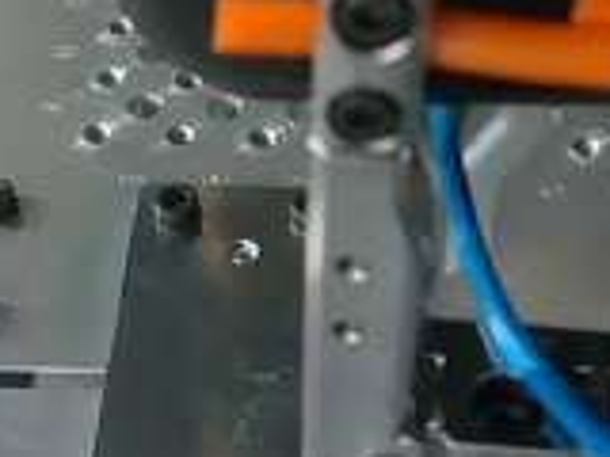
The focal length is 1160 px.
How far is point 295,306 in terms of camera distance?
0.813ft

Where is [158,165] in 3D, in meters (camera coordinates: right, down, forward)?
(-0.035, -0.015, 0.279)

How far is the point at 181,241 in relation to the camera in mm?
258

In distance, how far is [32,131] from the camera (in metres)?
0.286

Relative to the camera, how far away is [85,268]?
25.9cm

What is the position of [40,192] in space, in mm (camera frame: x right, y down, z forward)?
(-62, -9, 273)

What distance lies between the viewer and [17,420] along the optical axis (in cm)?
23.4

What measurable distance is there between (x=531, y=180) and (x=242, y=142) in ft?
0.233

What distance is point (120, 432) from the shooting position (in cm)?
22.7

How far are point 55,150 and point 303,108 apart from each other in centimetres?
6.2

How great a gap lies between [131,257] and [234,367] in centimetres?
3.7

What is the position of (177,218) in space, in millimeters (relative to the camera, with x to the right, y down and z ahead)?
(-28, -2, 257)

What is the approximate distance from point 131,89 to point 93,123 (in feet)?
0.048

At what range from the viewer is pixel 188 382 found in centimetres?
23.4

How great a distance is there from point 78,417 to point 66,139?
7.8 centimetres

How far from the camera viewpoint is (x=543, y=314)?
251 millimetres

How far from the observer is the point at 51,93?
0.295 m
